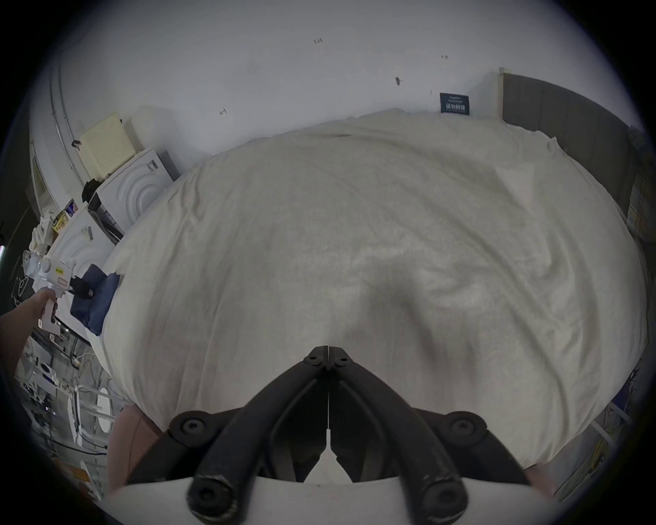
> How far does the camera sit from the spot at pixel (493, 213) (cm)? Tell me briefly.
Close to 20.2 centimeters.
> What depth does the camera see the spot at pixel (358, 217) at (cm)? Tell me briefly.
It's 25.4 centimeters away.
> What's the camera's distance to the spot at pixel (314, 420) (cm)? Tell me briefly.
7.1 centimeters from the camera.
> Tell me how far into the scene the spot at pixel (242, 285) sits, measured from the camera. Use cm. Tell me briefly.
Looks like 23.1 centimeters.
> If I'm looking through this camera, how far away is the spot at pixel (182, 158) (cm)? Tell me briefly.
104.3 centimeters or so.
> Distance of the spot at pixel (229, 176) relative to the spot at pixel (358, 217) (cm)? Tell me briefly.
They're about 48.0 centimeters apart.
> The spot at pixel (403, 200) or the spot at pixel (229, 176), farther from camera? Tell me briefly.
It would be the spot at pixel (229, 176).
